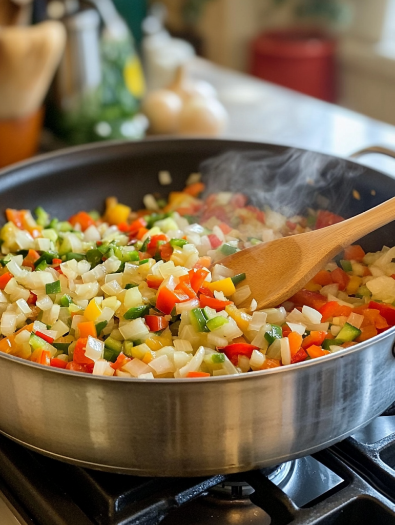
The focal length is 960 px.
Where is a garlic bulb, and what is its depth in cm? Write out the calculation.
Position in the image: (190, 86)
Endpoints: (172, 81), (216, 94)
Apparent size = √((216 − 172)² + (94 − 81)²) = 46 px
Actual size ≈ 5.0 cm
Distance = focal length × actual size ÷ apparent size = 960 × 5.0 ÷ 46 = 104.3 cm
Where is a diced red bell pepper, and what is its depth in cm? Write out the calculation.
Position in the image: (237, 351)
Endpoints: (220, 351), (258, 348)
Apparent size = √((258 − 220)² + (351 − 348)²) = 38 px
Actual size ≈ 2.5 cm
Distance = focal length × actual size ÷ apparent size = 960 × 2.5 ÷ 38 = 63.2 cm
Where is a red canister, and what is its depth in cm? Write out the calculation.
Position in the image: (297, 61)
Endpoints: (251, 44), (335, 75)
Apparent size = √((335 − 251)² + (75 − 44)²) = 90 px
Actual size ≈ 16.1 cm
Distance = focal length × actual size ÷ apparent size = 960 × 16.1 ÷ 90 = 171.7 cm
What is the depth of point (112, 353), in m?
0.62
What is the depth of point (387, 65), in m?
1.68
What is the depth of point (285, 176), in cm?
79.4
